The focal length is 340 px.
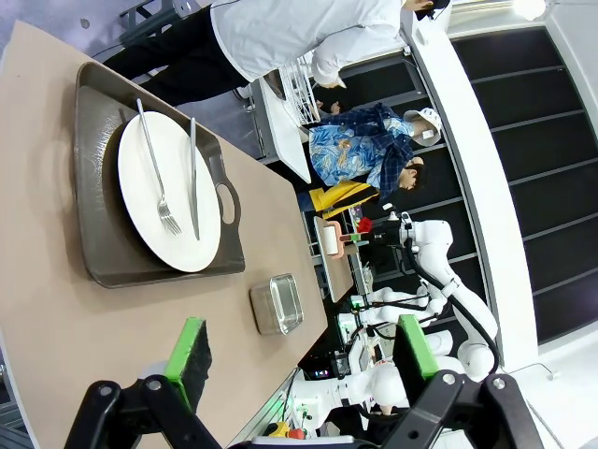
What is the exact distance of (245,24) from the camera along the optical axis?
0.957m

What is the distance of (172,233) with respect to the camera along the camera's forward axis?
478 mm

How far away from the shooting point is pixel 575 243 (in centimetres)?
346.3

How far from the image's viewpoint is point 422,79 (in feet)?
14.036

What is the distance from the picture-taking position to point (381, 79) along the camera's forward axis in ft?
14.695

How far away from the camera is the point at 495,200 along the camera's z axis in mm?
3844

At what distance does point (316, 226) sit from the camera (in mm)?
2195

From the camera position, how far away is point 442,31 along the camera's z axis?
13.005 ft

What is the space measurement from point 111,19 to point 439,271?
217.7cm

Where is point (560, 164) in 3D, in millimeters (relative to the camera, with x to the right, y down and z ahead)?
(3486, -873, 3514)

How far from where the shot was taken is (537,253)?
3659mm

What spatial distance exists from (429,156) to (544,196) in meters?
1.700

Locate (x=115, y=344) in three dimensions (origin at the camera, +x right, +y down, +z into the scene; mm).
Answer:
(-204, 128, 328)

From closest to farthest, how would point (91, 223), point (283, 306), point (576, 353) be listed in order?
point (91, 223) → point (283, 306) → point (576, 353)

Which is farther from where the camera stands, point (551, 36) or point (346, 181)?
point (551, 36)

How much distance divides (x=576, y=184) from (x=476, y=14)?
9.110 feet

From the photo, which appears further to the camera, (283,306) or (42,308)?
(283,306)

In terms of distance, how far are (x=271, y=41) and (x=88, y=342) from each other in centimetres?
102.4

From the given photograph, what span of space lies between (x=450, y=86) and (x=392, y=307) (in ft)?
11.105

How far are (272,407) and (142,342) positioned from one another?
28.63 inches

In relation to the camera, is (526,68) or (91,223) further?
(526,68)

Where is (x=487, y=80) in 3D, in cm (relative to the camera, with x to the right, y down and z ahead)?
(257.8, -202.7, 382.9)

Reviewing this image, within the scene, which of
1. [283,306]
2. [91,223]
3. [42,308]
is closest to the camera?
[42,308]
